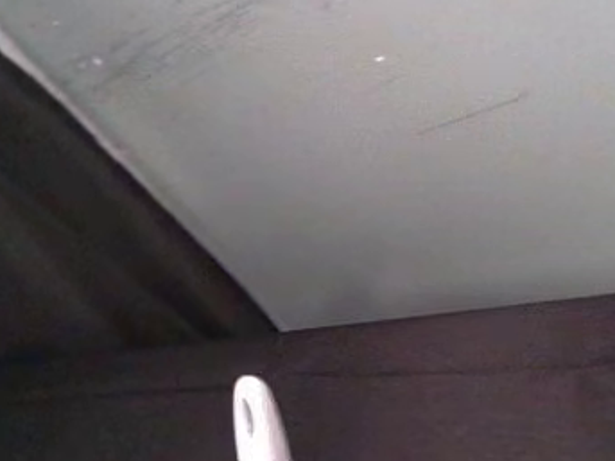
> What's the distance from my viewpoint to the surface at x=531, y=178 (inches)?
28.6in
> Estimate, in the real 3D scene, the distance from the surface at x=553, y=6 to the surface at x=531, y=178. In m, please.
0.191m
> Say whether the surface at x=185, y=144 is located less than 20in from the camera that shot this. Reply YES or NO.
NO
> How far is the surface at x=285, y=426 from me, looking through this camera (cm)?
44.2cm
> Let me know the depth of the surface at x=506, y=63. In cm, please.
64.3cm
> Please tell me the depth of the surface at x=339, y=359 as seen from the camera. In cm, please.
45.2cm
